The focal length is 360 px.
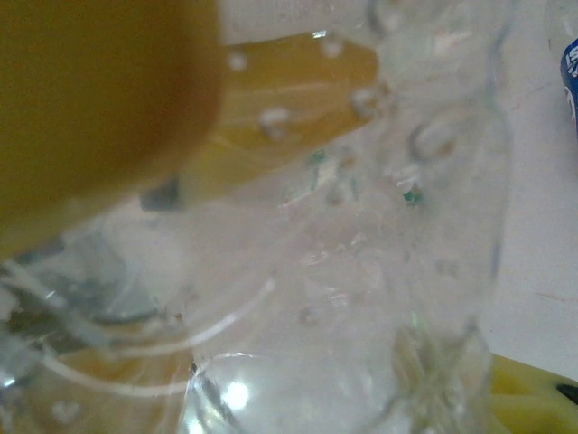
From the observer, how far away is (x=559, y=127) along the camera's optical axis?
25.5 centimetres

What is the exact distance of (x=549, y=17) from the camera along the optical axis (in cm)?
29.4

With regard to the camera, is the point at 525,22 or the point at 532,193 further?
the point at 525,22

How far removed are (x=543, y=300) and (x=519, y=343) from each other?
0.100ft

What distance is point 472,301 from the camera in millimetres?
242

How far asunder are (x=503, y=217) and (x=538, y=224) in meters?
0.022

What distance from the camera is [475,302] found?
9.49 inches

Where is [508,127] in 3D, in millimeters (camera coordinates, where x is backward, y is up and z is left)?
(-277, 70, -174)

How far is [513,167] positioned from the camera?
0.862 ft

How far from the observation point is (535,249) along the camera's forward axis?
0.233m

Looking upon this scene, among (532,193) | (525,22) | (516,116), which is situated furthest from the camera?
(525,22)

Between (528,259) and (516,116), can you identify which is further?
(516,116)

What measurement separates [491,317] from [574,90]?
0.498 ft

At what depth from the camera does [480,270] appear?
0.247 meters

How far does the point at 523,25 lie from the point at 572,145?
13.1cm

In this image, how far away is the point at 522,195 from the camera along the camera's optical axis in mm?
251

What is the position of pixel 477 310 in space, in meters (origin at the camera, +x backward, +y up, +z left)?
(-0.239, -0.063, -0.129)
